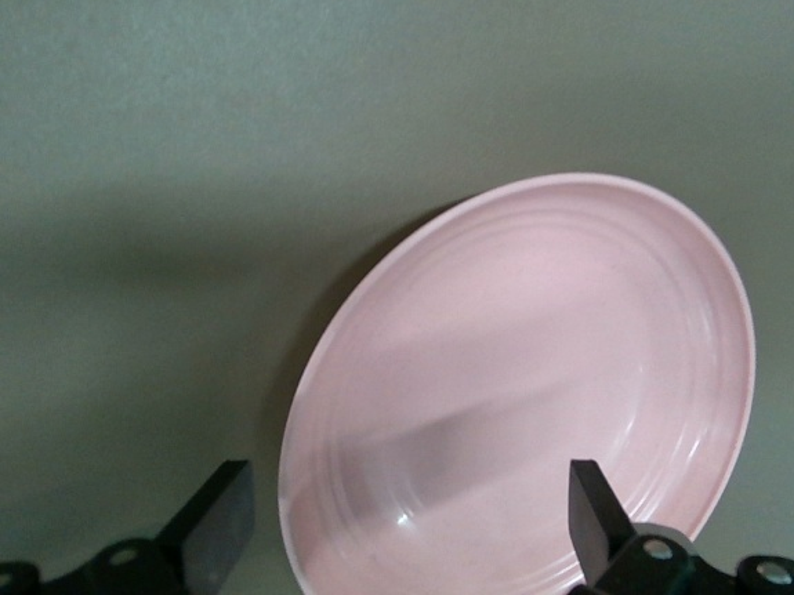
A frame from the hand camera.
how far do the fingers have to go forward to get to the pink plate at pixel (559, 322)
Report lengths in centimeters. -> 5.1 centimeters along the approach axis.
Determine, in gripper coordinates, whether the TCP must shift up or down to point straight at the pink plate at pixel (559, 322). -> Shift up.
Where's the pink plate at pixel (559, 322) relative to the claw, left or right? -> Right, no doubt.
